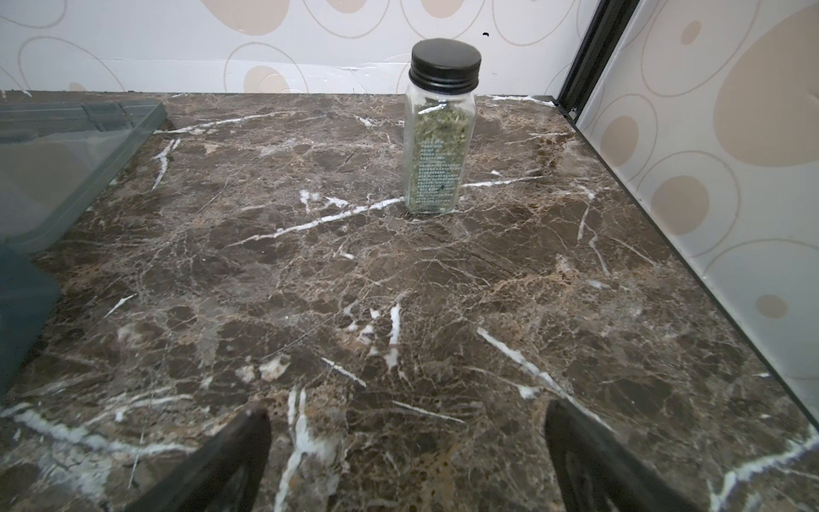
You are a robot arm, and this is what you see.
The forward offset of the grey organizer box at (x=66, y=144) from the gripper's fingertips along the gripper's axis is 22.0 centimeters.
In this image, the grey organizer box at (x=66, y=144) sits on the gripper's left.
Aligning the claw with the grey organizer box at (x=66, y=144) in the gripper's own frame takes 31.1 centimeters to the left and 5.2 centimeters up.
